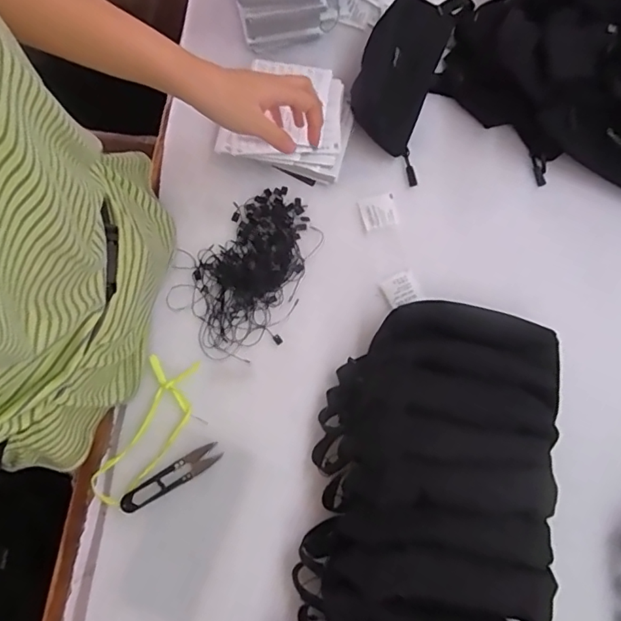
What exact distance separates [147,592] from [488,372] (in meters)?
0.388

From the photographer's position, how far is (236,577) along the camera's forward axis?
1.657 ft

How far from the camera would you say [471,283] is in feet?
1.894

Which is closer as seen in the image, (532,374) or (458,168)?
(532,374)

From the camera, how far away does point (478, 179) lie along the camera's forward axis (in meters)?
0.607

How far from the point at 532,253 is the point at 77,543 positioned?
56.9 centimetres

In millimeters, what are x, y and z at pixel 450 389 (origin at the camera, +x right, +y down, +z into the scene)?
(128, 72, 477)

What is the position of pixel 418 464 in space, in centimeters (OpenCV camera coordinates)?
(9.3, 13.1, 44.5)

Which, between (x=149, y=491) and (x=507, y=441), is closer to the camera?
(x=507, y=441)

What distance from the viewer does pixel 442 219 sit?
1.946 ft

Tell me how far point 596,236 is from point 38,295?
1.880ft

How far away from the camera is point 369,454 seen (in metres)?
0.476

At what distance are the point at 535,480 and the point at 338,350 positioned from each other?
0.222 m

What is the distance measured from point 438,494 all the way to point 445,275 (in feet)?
0.784

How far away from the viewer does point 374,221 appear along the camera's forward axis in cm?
58.8

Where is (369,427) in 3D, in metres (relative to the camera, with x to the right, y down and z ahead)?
(0.053, 0.105, 0.470)

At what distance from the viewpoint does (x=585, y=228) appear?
0.600 metres

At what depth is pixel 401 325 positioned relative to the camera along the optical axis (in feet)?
1.712

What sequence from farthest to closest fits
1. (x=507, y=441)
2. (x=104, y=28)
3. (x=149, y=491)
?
(x=149, y=491), (x=507, y=441), (x=104, y=28)

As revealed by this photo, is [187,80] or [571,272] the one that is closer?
[187,80]

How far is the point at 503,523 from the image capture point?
44.6 cm

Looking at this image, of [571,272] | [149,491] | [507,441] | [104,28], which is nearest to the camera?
[104,28]

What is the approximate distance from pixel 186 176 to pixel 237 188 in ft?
0.194
